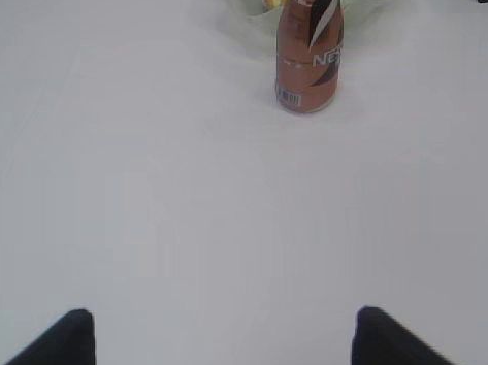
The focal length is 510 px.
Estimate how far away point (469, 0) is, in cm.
56.4
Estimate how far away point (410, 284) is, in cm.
36.6
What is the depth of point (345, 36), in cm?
54.0
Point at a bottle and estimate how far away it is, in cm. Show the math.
Location: (310, 34)
Opposite edges: (277, 45), (340, 47)
Span in the image = √((340 − 277)² + (47 − 45)²) = 63 px
Physical span ≈ 5.3 cm
Distance from the camera = focal length × physical span ÷ span in the image = 510 × 5.3 ÷ 63 = 42.9 cm
